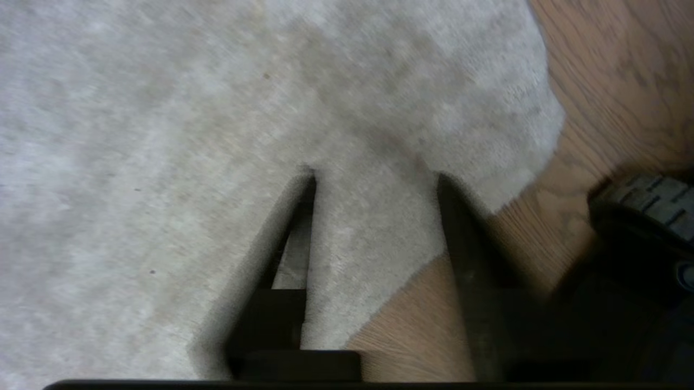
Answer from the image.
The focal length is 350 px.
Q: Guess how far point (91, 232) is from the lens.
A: The camera is 31.7 centimetres from point (91, 232).
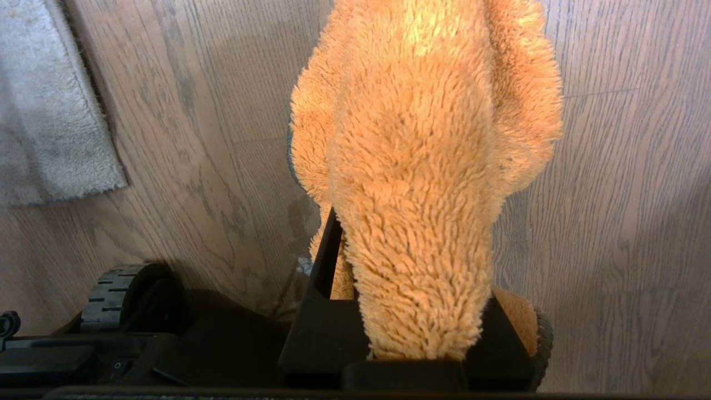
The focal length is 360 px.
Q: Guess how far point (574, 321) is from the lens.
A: The camera is 58.6 centimetres from point (574, 321).
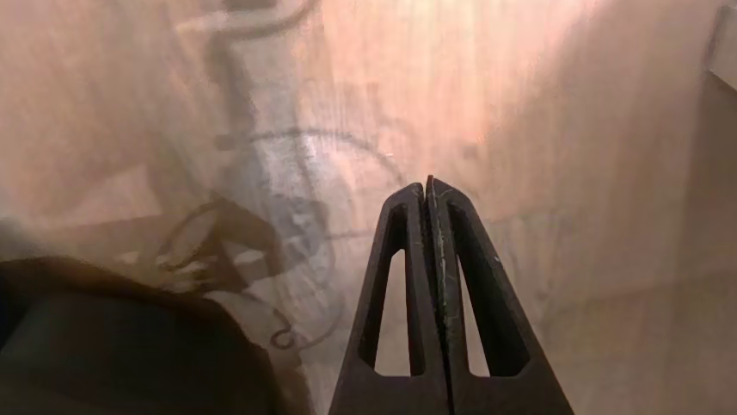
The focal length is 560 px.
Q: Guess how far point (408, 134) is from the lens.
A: The camera is 48.8 centimetres from point (408, 134).
